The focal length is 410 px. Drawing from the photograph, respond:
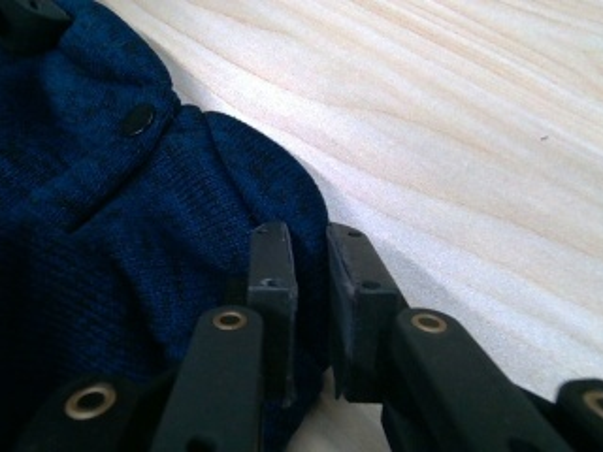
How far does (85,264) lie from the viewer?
7.8cm

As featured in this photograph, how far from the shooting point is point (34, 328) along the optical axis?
0.069 metres

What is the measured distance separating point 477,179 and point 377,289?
0.069 m

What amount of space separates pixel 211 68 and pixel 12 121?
0.068m

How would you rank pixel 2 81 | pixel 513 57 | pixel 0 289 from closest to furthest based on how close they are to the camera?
pixel 0 289, pixel 2 81, pixel 513 57

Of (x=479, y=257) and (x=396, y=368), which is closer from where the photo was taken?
(x=396, y=368)

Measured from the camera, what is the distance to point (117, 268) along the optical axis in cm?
8.5

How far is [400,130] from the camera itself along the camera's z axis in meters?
0.132

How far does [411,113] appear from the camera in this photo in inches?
5.29

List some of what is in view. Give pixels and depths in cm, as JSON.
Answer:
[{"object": "dark snap button", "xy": [140, 119], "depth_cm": 10.9}]

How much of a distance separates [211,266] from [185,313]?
0.043ft

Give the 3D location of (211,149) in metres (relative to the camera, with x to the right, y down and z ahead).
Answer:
(-0.023, -0.020, 0.105)

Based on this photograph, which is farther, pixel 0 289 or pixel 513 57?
pixel 513 57

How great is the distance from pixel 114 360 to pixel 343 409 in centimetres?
5.1

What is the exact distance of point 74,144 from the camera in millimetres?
111

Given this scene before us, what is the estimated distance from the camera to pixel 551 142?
12.8 cm

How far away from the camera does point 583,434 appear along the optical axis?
0.175 feet

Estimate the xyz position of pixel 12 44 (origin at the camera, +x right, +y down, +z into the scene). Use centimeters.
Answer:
(-9.4, -5.9, 12.4)
